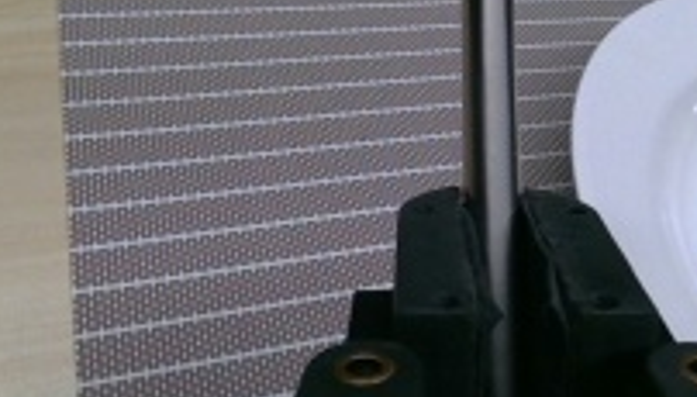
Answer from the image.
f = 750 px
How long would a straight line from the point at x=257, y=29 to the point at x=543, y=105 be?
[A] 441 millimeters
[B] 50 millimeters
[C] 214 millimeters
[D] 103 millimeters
[D]
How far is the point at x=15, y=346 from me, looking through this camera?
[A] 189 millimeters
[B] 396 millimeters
[A]
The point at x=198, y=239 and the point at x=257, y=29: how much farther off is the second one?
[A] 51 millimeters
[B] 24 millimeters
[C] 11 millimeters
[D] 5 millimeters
[A]
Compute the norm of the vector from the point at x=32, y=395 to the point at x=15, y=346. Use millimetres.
13 millimeters
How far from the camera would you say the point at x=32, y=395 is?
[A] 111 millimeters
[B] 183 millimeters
[B]
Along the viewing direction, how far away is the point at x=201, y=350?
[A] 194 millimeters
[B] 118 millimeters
[A]
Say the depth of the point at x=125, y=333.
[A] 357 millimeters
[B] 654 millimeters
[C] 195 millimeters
[C]
